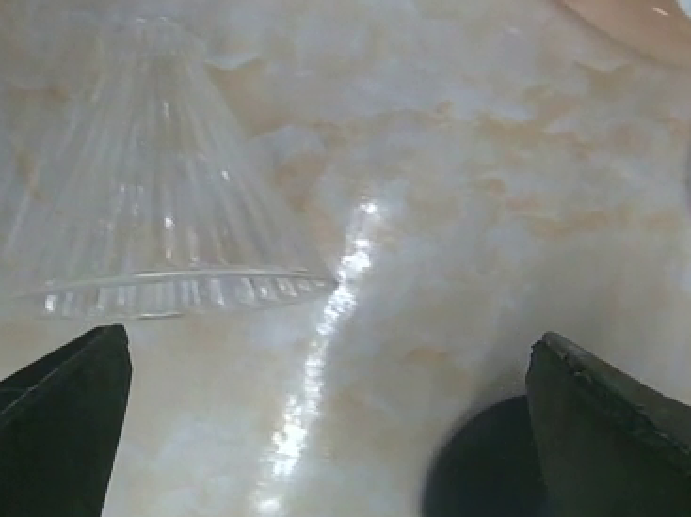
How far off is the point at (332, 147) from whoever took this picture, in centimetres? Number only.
25.9

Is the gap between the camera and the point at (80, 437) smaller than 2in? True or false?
False.

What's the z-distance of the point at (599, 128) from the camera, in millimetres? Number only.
294

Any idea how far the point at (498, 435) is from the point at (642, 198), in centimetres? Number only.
11.5

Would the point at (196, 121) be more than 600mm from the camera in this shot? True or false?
False.

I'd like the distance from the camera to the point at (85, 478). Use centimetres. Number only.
12.3

